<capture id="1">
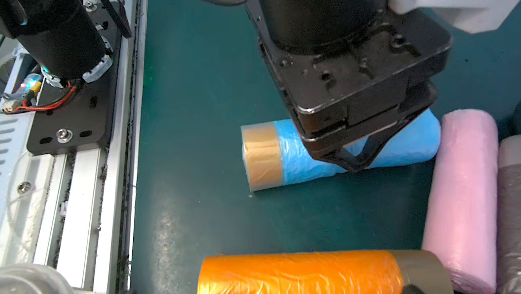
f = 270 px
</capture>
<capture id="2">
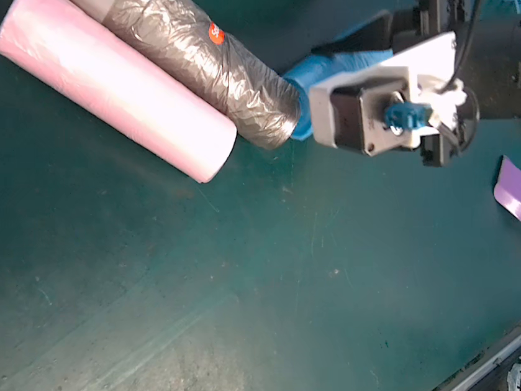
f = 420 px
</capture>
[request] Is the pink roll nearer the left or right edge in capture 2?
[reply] left
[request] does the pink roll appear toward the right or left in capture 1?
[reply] right
